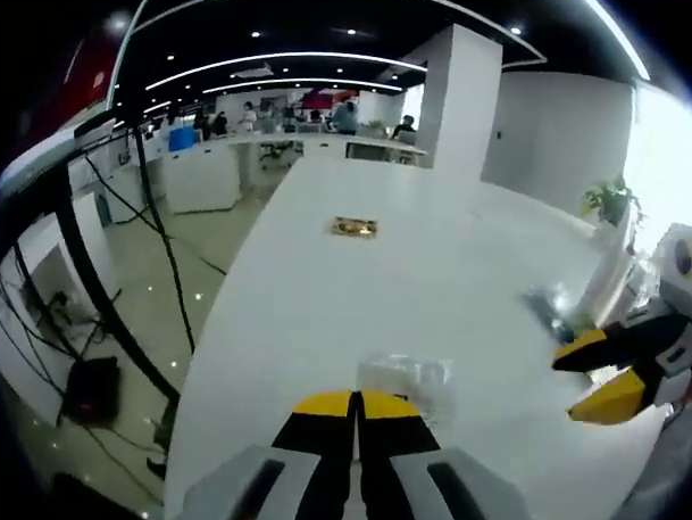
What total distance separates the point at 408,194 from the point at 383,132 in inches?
139.24

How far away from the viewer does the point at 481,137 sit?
7.081 ft

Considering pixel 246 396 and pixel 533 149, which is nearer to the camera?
pixel 246 396

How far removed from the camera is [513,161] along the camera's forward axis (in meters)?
2.337

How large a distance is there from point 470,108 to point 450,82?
371mm

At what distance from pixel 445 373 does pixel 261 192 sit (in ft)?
9.975

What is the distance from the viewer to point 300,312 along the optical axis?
202 mm

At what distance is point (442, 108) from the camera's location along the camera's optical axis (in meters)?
2.040

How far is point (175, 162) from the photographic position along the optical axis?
6.211 ft

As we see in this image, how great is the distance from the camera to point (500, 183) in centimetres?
261.5

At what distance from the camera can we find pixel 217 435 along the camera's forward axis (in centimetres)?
10.2

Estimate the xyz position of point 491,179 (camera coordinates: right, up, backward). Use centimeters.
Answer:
(199.6, 117.1, -277.7)

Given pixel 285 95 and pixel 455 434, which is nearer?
pixel 455 434

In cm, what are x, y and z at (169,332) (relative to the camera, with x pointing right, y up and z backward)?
(-94.2, -35.9, -98.1)

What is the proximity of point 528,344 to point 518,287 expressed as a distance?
108mm

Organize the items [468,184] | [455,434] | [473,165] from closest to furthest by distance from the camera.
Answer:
1. [455,434]
2. [468,184]
3. [473,165]

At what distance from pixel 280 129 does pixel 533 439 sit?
4617 millimetres

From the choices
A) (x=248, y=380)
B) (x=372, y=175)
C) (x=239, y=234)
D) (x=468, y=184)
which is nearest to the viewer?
(x=248, y=380)

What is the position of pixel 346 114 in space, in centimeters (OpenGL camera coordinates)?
(-2.7, 232.3, -333.0)

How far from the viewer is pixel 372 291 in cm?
23.4

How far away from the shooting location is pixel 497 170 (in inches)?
104.29

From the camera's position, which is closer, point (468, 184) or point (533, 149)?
point (468, 184)

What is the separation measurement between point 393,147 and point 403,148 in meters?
0.109
